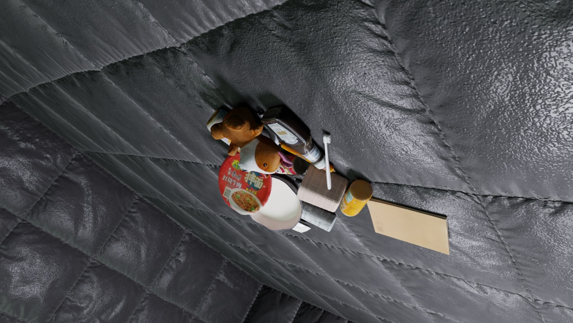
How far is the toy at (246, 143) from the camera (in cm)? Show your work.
Opposite edges: (227, 112), (274, 173)
Real size ≈ 18.9 cm
Size in the image = √((274 - 227)² + (173 - 112)²) = 77 px
Focal length ≈ 410 px
Depth = focal length · real size / size in the image = 410 · 18.9 / 77 = 100.6 cm
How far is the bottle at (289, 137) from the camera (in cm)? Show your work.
Opposite edges: (267, 109), (324, 167)
Real size ≈ 19.3 cm
Size in the image = √((324 - 267)² + (167 - 109)²) = 81 px
Depth = focal length · real size / size in the image = 410 · 19.3 / 81 = 97.7 cm
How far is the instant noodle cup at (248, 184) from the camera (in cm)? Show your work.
Opposite edges: (219, 170), (267, 201)
Real size ≈ 17.5 cm
Size in the image = √((267 - 219)² + (201 - 170)²) = 57 px
Depth = focal length · real size / size in the image = 410 · 17.5 / 57 = 125.9 cm
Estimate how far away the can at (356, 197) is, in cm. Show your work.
Opposite edges: (366, 181), (345, 215)
Real size ≈ 10.6 cm
Size in the image = √((366 - 345)² + (215 - 181)²) = 40 px
Depth = focal length · real size / size in the image = 410 · 10.6 / 40 = 108.7 cm
